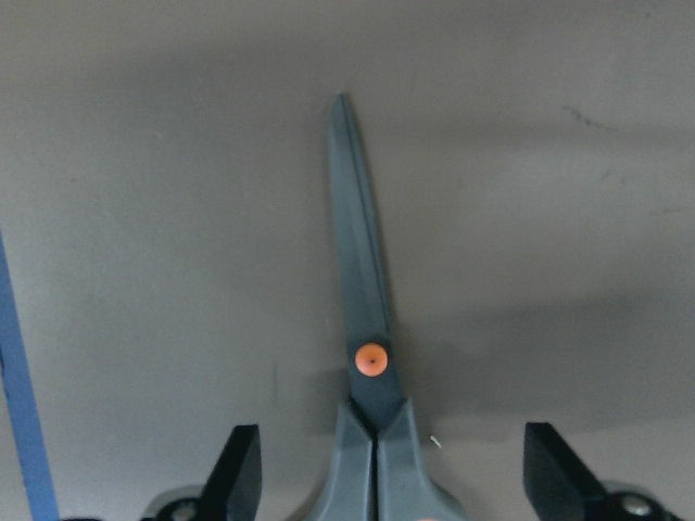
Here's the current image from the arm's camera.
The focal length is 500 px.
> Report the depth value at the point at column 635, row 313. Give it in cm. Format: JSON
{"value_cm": 16.0}
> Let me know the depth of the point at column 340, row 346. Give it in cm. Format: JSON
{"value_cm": 16.2}
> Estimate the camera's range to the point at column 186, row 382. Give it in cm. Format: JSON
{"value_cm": 16.5}
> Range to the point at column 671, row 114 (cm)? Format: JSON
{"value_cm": 15.0}
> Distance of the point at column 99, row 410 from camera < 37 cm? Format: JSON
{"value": true}
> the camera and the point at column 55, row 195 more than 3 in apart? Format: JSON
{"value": true}
